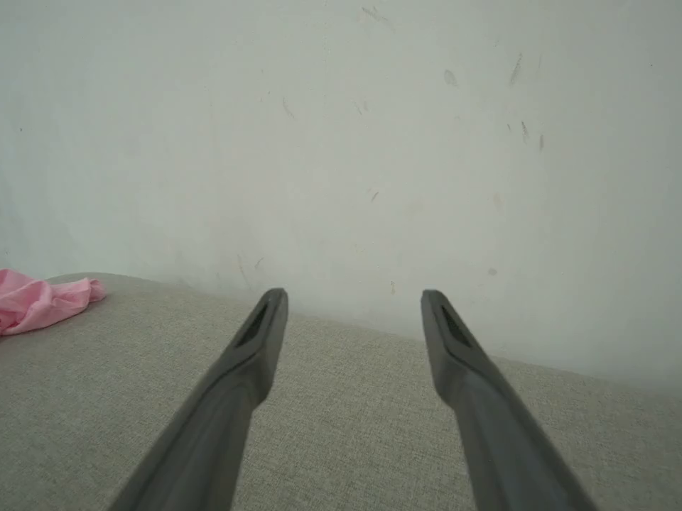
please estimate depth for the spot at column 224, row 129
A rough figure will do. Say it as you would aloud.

twenty inches

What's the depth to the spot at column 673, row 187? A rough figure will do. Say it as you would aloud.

twelve inches

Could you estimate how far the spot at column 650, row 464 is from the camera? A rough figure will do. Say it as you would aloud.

nine inches

